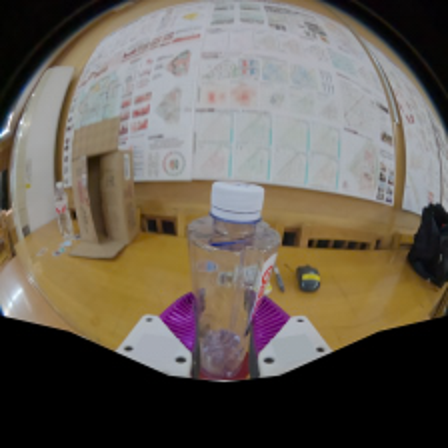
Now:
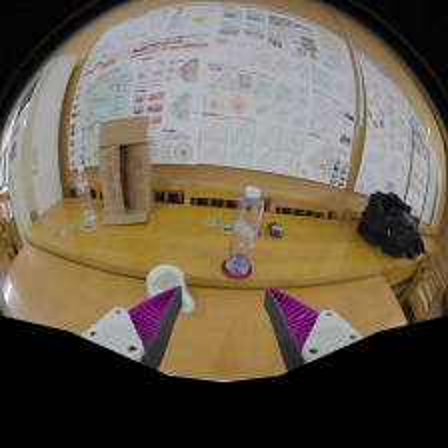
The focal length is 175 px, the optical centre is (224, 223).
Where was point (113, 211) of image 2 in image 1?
[86, 238]
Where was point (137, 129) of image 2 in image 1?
[106, 134]
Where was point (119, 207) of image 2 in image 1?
[91, 234]
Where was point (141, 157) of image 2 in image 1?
[113, 170]
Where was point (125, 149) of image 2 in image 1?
[98, 161]
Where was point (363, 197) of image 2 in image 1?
[411, 214]
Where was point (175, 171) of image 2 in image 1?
[166, 190]
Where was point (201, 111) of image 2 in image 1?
[194, 107]
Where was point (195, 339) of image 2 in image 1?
out of view
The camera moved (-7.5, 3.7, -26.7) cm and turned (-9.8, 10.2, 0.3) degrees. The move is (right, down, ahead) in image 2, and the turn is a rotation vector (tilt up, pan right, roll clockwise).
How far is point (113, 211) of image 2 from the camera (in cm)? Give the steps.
In image 1: (86, 238)
Lens distortion: too large to triangulate
Depth ~ 64.9 cm
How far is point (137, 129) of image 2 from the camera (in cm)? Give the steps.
In image 1: (106, 134)
Lens distortion: too large to triangulate
Depth ~ 52.3 cm
